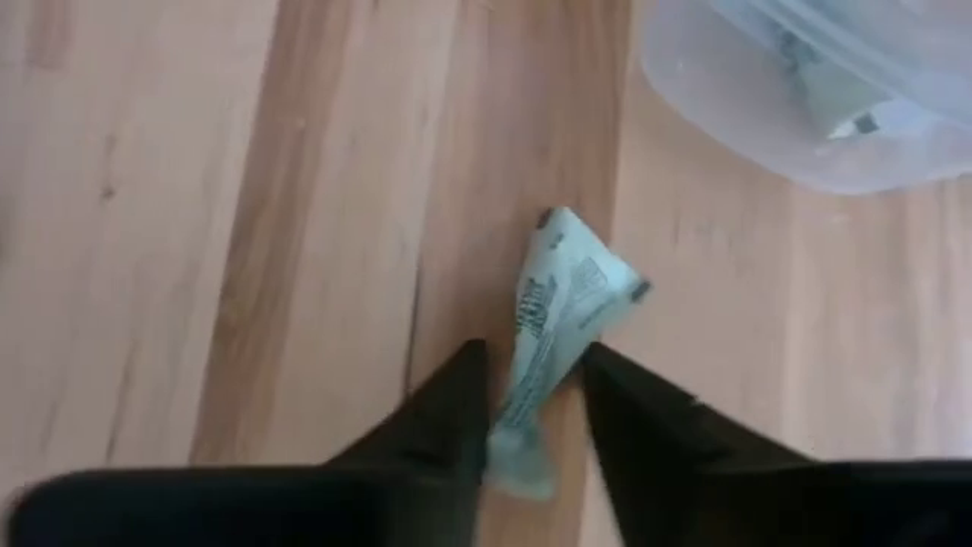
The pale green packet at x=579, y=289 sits 0.02 metres from the gripper's fingertips.
